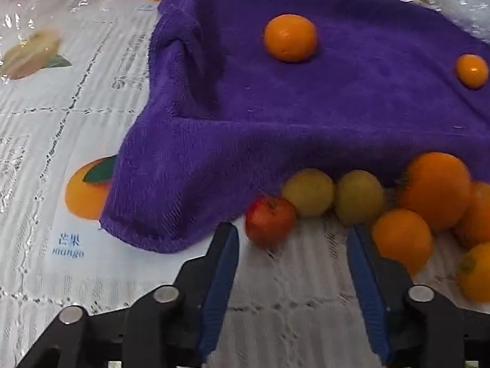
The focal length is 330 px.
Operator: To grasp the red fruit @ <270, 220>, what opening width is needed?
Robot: The estimated width of the red fruit @ <270, 220> is 2.1cm.
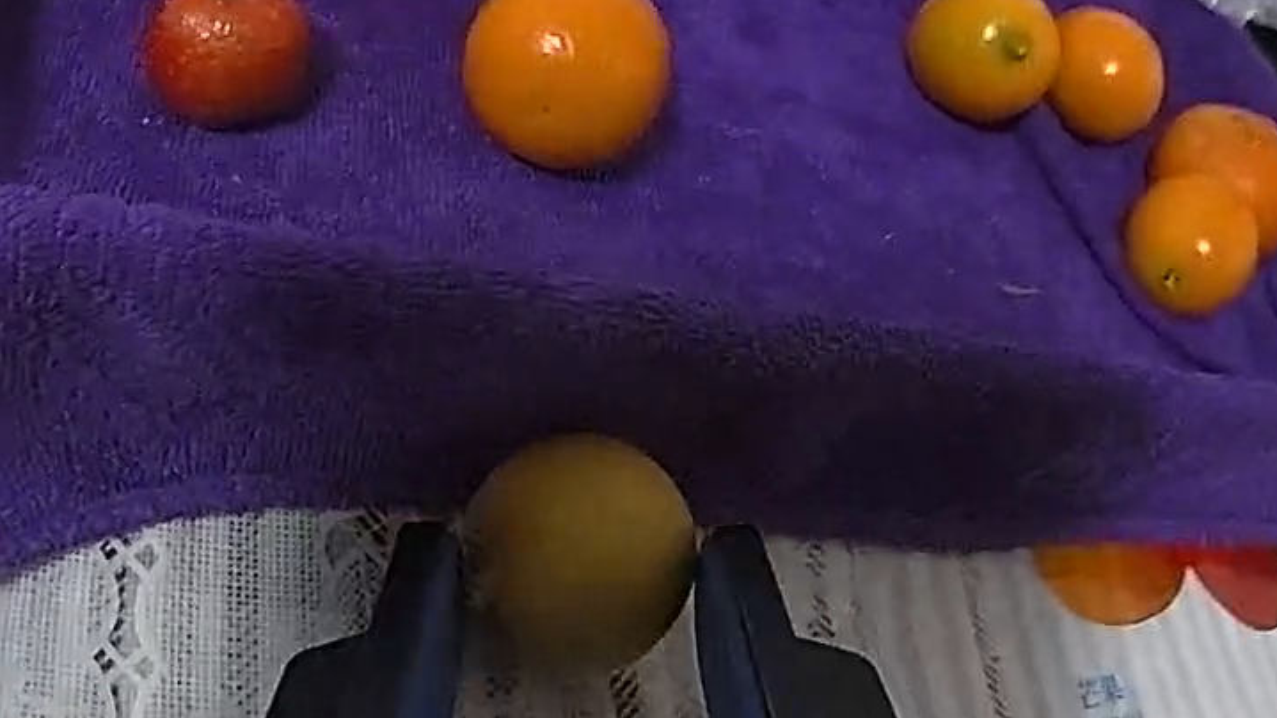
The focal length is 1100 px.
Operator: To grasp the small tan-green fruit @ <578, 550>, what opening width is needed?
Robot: The estimated width of the small tan-green fruit @ <578, 550> is 2.5cm.
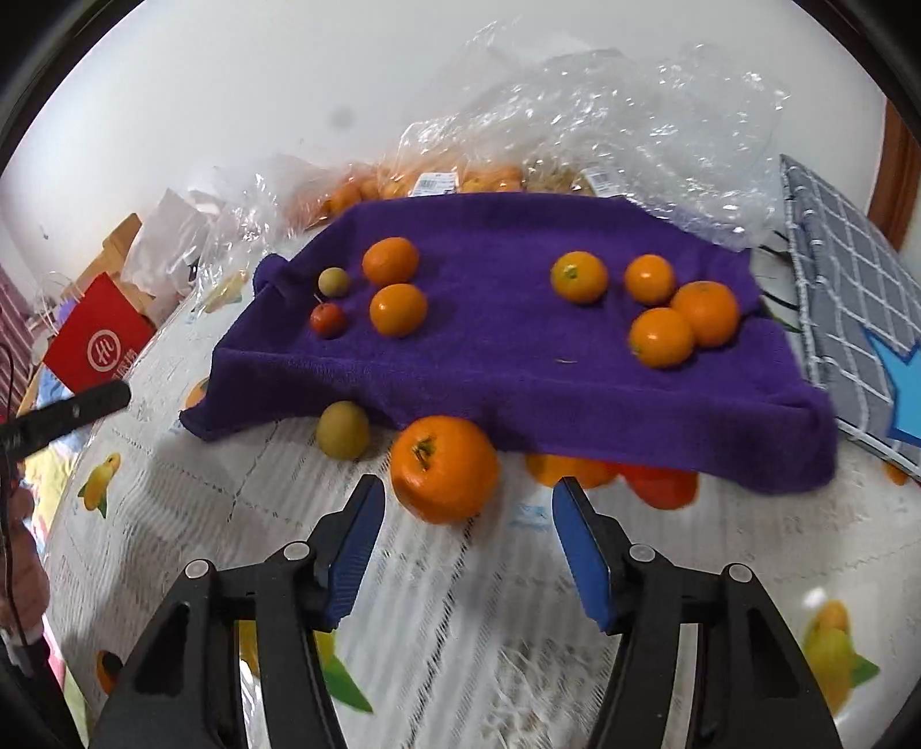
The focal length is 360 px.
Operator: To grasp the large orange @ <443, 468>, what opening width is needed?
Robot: The estimated width of the large orange @ <443, 468> is 4.2cm.
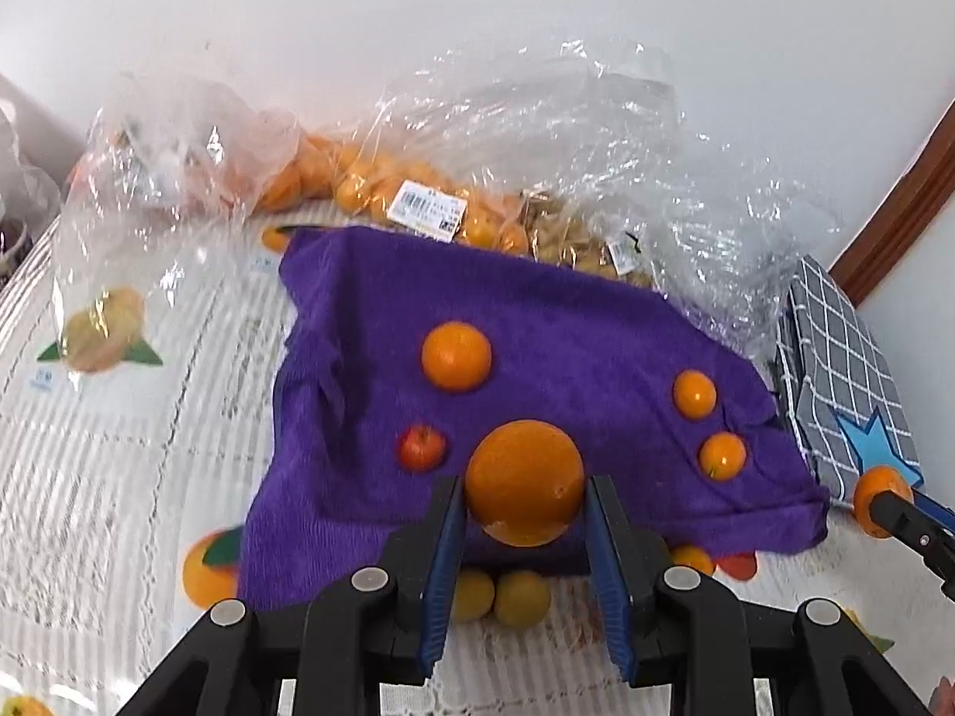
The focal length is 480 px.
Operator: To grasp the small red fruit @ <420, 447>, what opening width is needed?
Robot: The estimated width of the small red fruit @ <420, 447> is 2.4cm.
